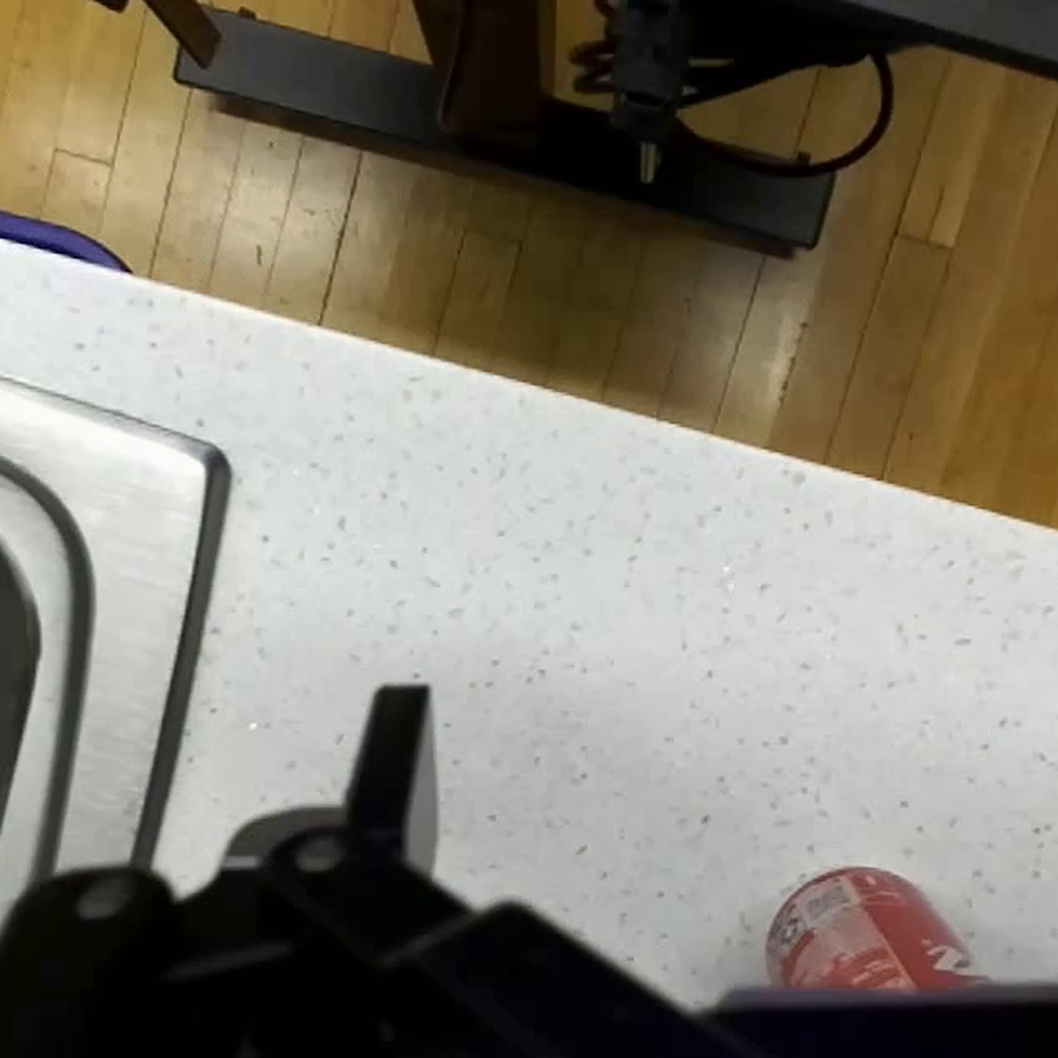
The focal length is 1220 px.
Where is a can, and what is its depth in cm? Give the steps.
Location: (863, 933)
Edge pixels: (770, 925), (954, 931)
Apparent size = √((954 − 770)² + (931 − 925)²) = 184 px
Physical size ≈ 5.7 cm
Depth = focal length × physical size ÷ apparent size = 1220 × 5.7 ÷ 184 = 37.8 cm
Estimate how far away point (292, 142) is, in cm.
124.2
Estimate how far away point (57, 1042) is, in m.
0.091
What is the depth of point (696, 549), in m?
0.384
